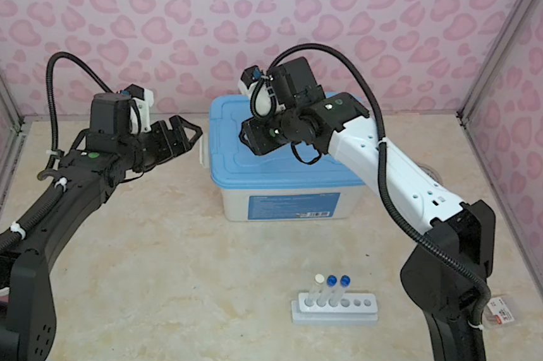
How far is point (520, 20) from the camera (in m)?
1.021
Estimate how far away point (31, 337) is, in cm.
47.6
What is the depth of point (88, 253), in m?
0.985
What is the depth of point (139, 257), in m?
0.983
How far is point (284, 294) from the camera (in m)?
0.920
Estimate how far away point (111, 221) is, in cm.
103.1
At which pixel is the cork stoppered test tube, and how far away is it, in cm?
(319, 279), 76.9 cm
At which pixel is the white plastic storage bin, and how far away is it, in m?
(324, 203), 0.956 m
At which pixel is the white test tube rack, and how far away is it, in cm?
(354, 308), 85.8 cm
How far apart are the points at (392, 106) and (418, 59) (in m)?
0.157
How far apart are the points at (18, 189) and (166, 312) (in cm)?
46.9
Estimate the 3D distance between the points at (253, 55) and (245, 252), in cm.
46.7
